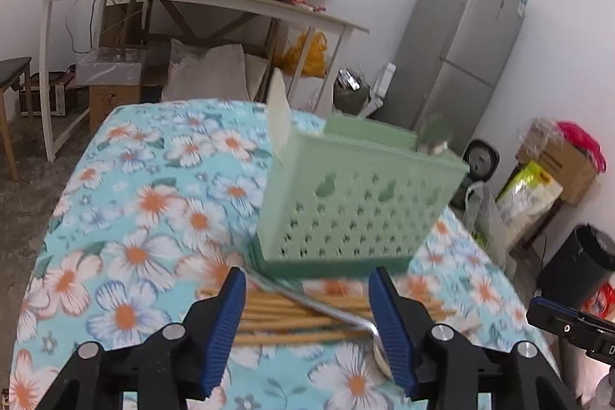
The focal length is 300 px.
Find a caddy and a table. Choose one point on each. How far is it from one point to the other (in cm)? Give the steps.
Caddy: pixel (352, 207), depth ≈ 24.9 cm
Table: pixel (127, 226), depth ≈ 24.5 cm
Difference in the image plane ≈ 20.5 cm
Depth difference = 24.9 - 24.5 = 0.4 cm
Distance = √(difference in the image plane² + depth difference²) = √(20.5² + 0.4²) = 20.5 cm
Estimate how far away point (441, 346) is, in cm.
6.8
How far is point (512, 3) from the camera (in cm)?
139.9
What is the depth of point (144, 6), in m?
1.46
